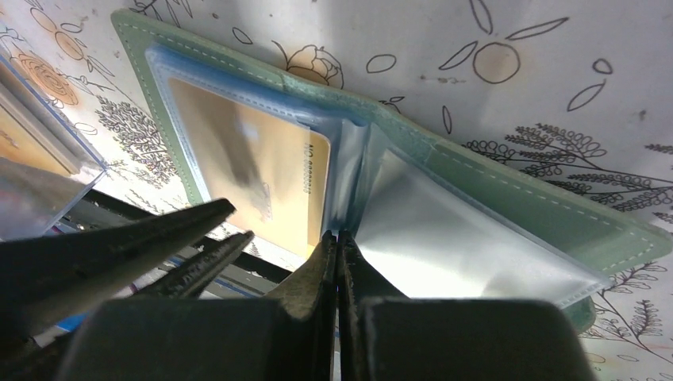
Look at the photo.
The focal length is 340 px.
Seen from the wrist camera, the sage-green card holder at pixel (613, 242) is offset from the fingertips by 7.4 cm right.
